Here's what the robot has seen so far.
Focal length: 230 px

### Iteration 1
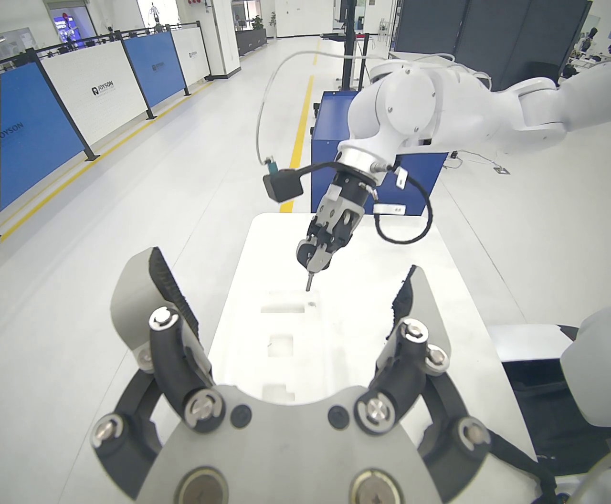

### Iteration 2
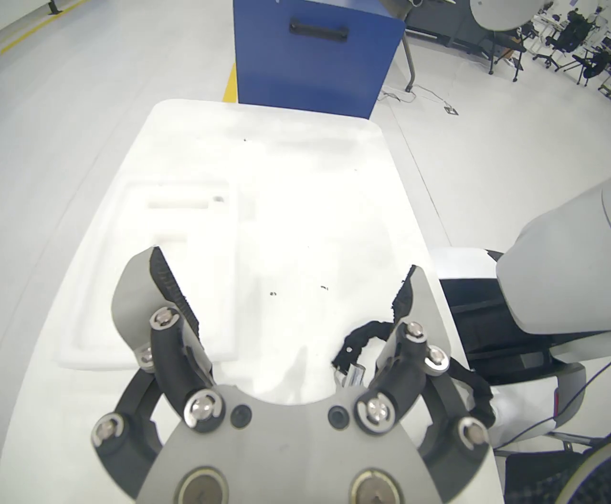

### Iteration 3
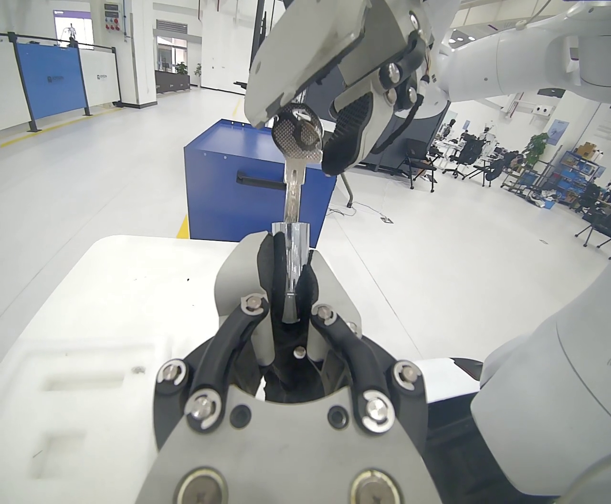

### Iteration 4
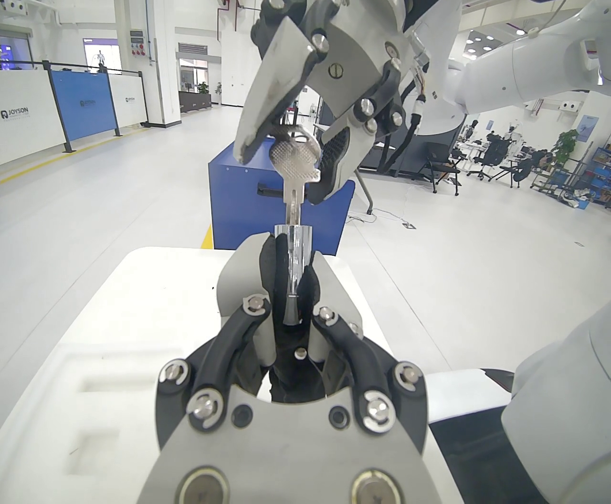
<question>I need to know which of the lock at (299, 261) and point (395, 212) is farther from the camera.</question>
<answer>point (395, 212)</answer>
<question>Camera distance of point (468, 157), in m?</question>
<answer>5.32 meters</answer>
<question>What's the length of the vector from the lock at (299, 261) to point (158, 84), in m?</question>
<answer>6.55 meters</answer>
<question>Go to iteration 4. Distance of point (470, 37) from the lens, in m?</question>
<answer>4.28 meters</answer>
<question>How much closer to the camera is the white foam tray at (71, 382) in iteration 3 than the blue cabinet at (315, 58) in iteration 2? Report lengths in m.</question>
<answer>0.29 meters</answer>
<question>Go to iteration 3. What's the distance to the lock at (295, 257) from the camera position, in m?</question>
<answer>0.12 meters</answer>
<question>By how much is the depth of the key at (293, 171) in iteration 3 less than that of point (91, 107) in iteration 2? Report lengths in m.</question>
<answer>1.33 meters</answer>
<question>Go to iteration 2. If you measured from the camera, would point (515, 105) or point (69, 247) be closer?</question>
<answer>point (69, 247)</answer>
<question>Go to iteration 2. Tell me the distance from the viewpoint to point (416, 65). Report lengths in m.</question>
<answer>2.59 meters</answer>
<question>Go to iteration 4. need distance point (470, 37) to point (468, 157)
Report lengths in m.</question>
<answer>2.49 meters</answer>
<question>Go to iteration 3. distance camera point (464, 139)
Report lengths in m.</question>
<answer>5.23 meters</answer>
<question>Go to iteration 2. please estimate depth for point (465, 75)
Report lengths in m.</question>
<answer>2.67 meters</answer>
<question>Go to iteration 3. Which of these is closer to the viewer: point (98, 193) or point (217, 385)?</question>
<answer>point (217, 385)</answer>
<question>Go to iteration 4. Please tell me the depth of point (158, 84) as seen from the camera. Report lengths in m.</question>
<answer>4.67 meters</answer>
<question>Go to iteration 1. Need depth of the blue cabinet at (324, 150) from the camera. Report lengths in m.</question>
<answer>0.71 meters</answer>
